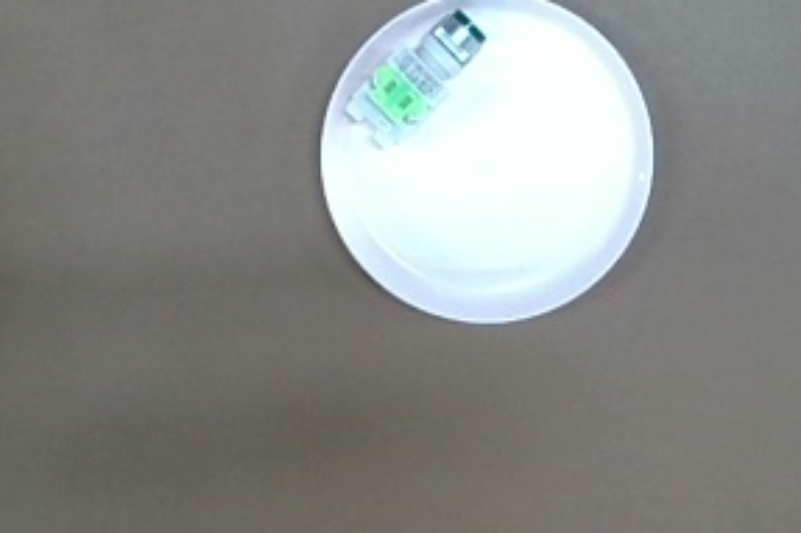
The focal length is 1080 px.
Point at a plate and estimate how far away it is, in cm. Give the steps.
Position in the image: (506, 202)
Endpoints: (322, 156), (651, 156)
Size in pixels = 651 - 322 = 329 px
Real size ≈ 18.4 cm
Depth = focal length · real size / size in pixels = 1080 · 18.4 / 329 = 60.4 cm
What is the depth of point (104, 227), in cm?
62.3
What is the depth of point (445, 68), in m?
0.579
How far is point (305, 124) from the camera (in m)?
0.614
